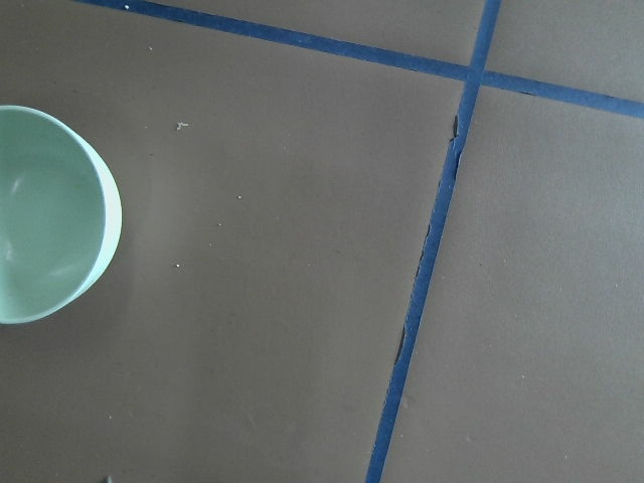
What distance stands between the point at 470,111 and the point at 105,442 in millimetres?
355

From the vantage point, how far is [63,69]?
13.46 inches

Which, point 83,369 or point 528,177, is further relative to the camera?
point 83,369

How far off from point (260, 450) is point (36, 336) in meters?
0.187

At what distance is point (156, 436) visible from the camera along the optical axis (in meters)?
0.341

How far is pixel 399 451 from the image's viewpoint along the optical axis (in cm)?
32.6

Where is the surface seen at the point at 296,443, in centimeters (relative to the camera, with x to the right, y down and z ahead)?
(-1.9, 14.5, 33.2)

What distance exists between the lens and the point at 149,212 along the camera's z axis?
0.338m

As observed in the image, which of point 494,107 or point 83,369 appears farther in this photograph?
point 83,369

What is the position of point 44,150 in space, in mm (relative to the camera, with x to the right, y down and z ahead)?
(-194, -63, 324)

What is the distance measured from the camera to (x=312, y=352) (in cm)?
33.0

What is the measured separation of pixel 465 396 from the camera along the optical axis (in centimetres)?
32.2

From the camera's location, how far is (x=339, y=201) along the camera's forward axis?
0.326 m

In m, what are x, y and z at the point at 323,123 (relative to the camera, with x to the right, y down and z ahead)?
(0.000, -0.082, 0.326)

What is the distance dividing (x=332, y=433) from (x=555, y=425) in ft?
0.502

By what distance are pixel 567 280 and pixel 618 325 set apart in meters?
0.045

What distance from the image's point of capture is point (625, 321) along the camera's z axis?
31.2cm

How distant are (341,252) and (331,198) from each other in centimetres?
3.8

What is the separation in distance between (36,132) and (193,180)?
0.104 metres

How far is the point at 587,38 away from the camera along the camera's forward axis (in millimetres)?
310
